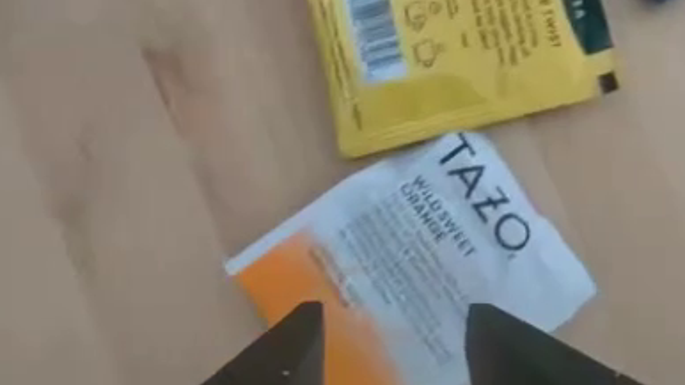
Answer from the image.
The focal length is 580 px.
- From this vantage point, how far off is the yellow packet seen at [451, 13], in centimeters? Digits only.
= 15.8
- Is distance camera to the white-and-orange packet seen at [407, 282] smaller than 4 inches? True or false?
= False.
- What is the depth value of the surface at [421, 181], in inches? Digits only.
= 6.2
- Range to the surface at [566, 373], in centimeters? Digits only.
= 7.3
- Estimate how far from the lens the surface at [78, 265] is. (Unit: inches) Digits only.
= 6.8
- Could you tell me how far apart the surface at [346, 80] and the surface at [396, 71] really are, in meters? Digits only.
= 0.014
